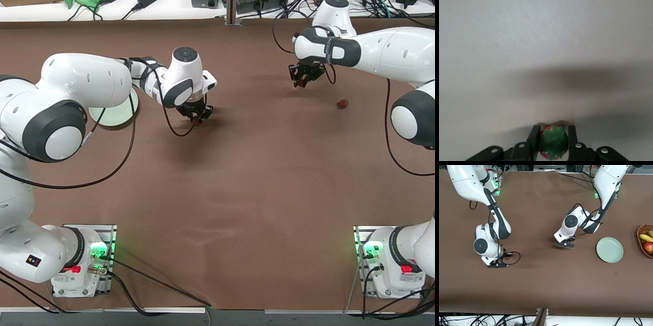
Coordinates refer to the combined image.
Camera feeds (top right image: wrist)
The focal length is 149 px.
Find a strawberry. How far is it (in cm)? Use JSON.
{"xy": [553, 142], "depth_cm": 13.8}
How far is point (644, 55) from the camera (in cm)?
14.8
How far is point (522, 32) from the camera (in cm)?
14.3
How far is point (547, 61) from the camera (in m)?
0.148
